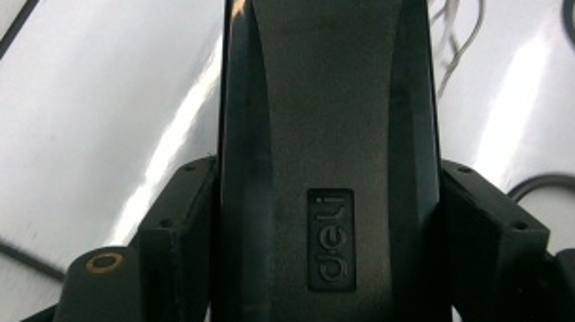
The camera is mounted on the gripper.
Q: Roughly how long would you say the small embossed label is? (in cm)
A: 1.9 centimetres.
